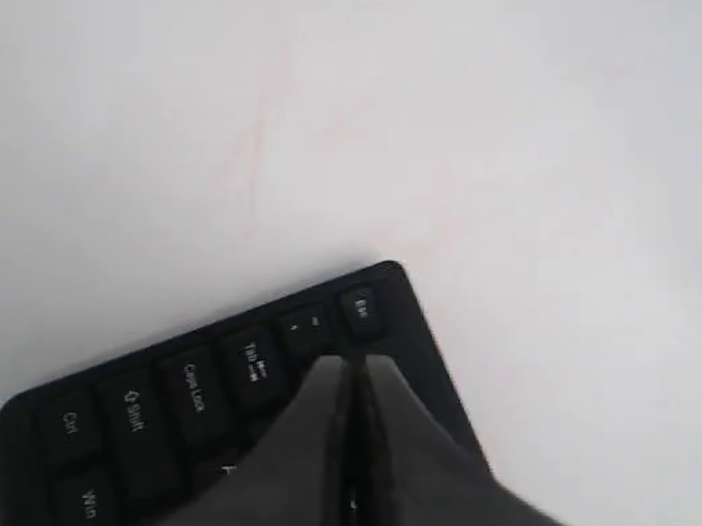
Operator: Longest side of the key located at (197, 394) — how long?
Robot: 0.028 m
Operator: Tell me how wide the key located at (197, 394) is.
Robot: 0.016 m
Operator: What's the distance to the keyboard located at (104, 448) from the camera position?
Robot: 0.199 m
